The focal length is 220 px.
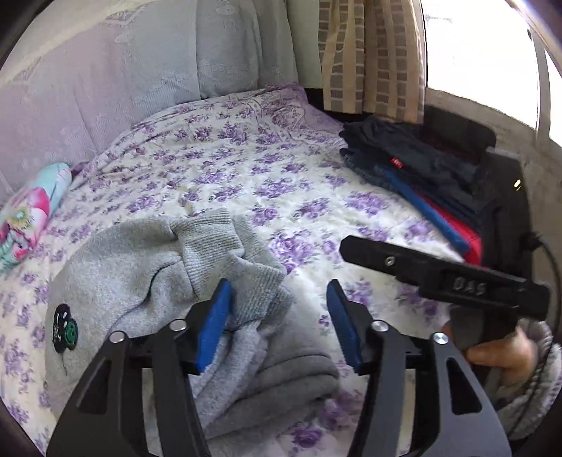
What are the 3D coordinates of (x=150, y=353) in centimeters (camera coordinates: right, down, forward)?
(-4.7, 4.5, 6.1)

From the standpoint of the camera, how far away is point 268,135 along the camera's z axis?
61.8 centimetres

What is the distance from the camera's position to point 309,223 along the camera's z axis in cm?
28.9

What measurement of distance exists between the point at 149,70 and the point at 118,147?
0.29 metres

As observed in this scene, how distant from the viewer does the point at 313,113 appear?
25.90 inches

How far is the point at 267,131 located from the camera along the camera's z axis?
2.175ft

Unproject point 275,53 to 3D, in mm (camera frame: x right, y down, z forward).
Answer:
(-12, -766, 702)

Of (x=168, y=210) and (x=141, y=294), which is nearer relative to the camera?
(x=141, y=294)

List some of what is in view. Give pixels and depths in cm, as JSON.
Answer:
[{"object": "bed", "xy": [246, 169], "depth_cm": 45.3}]

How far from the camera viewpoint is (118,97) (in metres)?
0.48

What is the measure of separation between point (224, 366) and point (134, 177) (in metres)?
0.60

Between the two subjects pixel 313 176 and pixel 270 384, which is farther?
pixel 313 176

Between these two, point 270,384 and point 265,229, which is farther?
point 265,229

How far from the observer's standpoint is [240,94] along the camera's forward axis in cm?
70.6

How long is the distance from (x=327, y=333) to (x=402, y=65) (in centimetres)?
72.6

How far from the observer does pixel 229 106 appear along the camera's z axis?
0.65 meters

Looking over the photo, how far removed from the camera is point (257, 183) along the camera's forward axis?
398 millimetres

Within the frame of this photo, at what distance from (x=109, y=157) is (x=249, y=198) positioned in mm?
553
